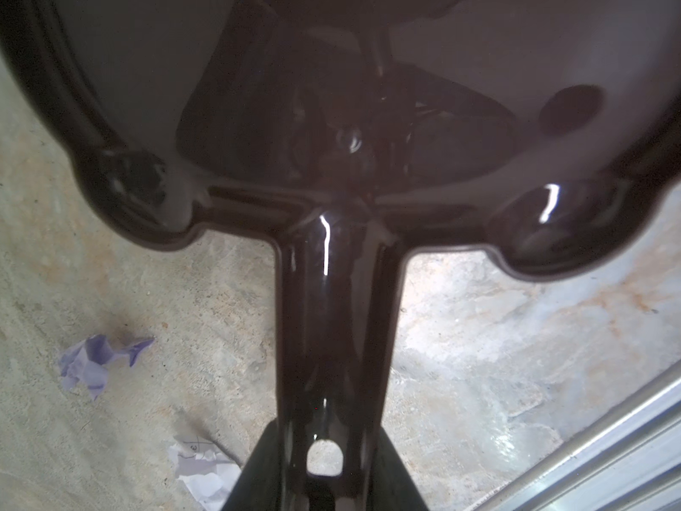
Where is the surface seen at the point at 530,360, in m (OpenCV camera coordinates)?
(0.085, 0.045, 0.133)

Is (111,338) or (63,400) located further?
(63,400)

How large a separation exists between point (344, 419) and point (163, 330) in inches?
5.10

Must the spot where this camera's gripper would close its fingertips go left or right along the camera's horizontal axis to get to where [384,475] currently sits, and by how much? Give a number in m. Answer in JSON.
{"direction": "right", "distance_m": 0.017}

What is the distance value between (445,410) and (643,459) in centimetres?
9.3

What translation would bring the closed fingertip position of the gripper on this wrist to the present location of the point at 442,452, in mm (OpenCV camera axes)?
(65, 48, 69)

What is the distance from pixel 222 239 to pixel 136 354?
0.087 m

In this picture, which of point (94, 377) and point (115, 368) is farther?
point (115, 368)

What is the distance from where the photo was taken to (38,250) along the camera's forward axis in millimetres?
139

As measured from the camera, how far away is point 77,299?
0.148 metres

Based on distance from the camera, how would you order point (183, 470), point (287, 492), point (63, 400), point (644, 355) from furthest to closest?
1. point (63, 400)
2. point (183, 470)
3. point (644, 355)
4. point (287, 492)

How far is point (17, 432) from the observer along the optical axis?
20.5cm

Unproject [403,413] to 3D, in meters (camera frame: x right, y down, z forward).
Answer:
(0.033, 0.080, 0.153)

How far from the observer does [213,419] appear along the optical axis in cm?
17.2

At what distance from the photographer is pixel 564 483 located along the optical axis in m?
0.156

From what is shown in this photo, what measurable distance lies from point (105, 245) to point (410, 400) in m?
0.172

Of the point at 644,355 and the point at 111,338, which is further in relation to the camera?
the point at 111,338

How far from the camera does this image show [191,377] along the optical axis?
16.0cm

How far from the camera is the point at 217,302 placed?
0.458 feet

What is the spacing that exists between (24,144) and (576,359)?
260mm

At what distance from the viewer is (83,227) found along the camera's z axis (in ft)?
0.431

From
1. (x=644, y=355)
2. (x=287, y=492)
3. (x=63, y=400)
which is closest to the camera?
(x=287, y=492)

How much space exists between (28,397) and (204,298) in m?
0.182

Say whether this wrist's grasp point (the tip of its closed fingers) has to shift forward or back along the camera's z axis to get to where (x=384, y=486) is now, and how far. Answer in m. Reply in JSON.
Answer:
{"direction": "back", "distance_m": 0.034}

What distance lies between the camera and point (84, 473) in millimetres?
214

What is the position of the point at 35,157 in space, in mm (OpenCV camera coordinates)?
(-138, -42, 121)

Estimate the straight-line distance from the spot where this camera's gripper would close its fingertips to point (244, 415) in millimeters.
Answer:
99
